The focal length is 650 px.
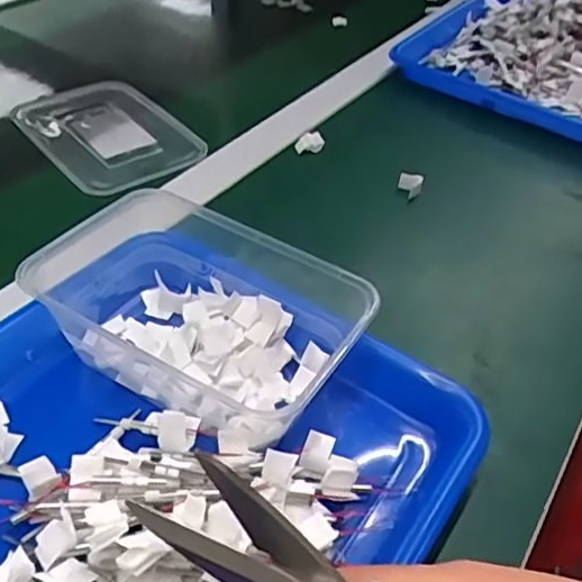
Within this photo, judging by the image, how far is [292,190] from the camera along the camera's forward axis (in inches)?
21.77

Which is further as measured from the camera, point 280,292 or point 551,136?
point 551,136

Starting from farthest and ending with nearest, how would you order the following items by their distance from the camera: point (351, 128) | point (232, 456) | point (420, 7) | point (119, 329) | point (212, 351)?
point (420, 7), point (351, 128), point (119, 329), point (212, 351), point (232, 456)

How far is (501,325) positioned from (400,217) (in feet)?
0.396

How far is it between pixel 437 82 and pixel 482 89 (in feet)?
0.146

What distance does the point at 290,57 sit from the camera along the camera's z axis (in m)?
0.891

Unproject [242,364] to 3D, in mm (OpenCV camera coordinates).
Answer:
(-27, 41, 359)

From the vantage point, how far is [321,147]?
0.560 metres

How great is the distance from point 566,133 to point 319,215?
0.261 metres

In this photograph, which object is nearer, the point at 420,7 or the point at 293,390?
the point at 293,390

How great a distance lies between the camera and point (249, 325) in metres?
0.377

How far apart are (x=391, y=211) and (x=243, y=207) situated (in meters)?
0.135

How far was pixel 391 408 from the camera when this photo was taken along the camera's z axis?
14.21 inches

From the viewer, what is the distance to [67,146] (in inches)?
21.61

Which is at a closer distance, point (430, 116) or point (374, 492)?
point (374, 492)

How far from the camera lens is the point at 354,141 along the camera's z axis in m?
0.566

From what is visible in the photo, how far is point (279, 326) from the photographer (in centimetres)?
37.2

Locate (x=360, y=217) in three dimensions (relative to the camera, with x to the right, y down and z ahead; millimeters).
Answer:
(55, -59, 515)

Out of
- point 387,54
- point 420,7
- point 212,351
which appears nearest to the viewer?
point 212,351

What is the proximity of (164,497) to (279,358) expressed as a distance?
0.349 feet

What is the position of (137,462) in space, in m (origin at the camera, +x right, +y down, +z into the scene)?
(-0.071, 0.079, 0.298)

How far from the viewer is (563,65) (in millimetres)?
696

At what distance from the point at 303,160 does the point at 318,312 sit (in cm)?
21.8
